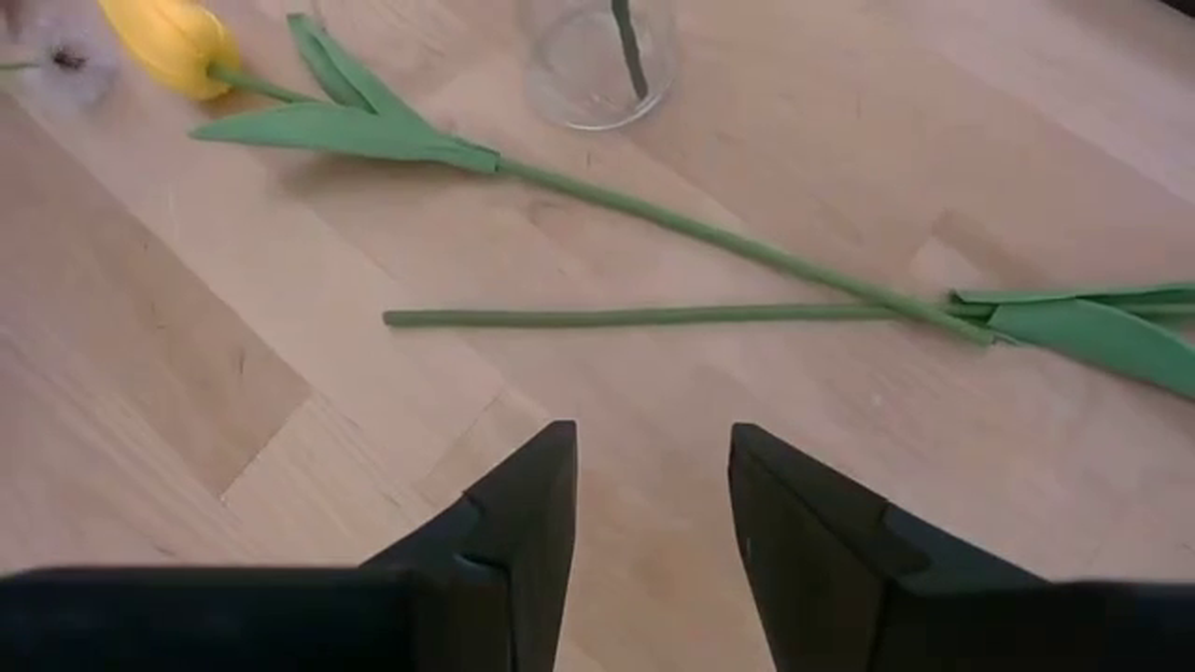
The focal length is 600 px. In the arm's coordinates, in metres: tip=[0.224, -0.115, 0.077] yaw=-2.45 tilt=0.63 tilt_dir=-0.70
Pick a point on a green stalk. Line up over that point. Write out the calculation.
Green stalk: pixel (787, 310)
Spot straight below the gripper: (667, 467)
Error right in the picture: about 0.039 m
Error up in the picture: about 0.051 m
Picture right, in the arm's axes = (cos(yaw), sin(yaw)) = (cos(-2.45), sin(-2.45)) = (-0.770, -0.638)
Picture up, in the arm's axes = (-sin(yaw), cos(yaw)) = (0.638, -0.770)
Move = error right * picture right + error up * picture up = 0.039 * (-0.770, -0.638) + 0.051 * (0.638, -0.770) = (0.003, -0.064) m
Target = tip + move = (0.224, -0.115) + (0.003, -0.064) = (0.227, -0.179) m
Length of the move = sqrt(0.003^2 + (-0.064)^2) = 0.064 m
Lined up already (within 0.02 m)? 0.064 >= 0.02, so no
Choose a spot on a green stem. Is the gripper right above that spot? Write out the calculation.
Green stem: pixel (740, 245)
Spot straight below the gripper: (667, 467)
Error right in the picture: about 0.026 m
Error up in the picture: about 0.073 m
Picture right, in the arm's axes = (cos(yaw), sin(yaw)) = (cos(-2.45), sin(-2.45)) = (-0.770, -0.638)
Picture up, in the arm's axes = (-sin(yaw), cos(yaw)) = (0.638, -0.770)
Move = error right * picture right + error up * picture up = 0.026 * (-0.770, -0.638) + 0.073 * (0.638, -0.770) = (0.027, -0.073) m
Target = tip + move = (0.224, -0.115) + (0.027, -0.073) = (0.251, -0.188) m
Length of the move = sqrt(0.027^2 + (-0.073)^2) = 0.078 m
Lined up (within 0.02 m)? 0.078 >= 0.02, so no
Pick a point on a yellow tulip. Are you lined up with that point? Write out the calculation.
Yellow tulip: pixel (176, 38)
Spot straight below the gripper: (667, 467)
Error right in the picture: about -0.168 m
Error up in the picture: about 0.145 m
Picture right, in the arm's axes = (cos(yaw), sin(yaw)) = (cos(-2.45), sin(-2.45)) = (-0.770, -0.638)
Picture up, in the arm's axes = (-sin(yaw), cos(yaw)) = (0.638, -0.770)
Move = error right * picture right + error up * picture up = -0.168 * (-0.770, -0.638) + 0.145 * (0.638, -0.770) = (0.222, -0.004) m
Target = tip + move = (0.224, -0.115) + (0.222, -0.004) = (0.446, -0.119) m
Length of the move = sqrt(0.222^2 + (-0.004)^2) = 0.222 m
Lined up (within 0.02 m)? 0.222 >= 0.02, so no
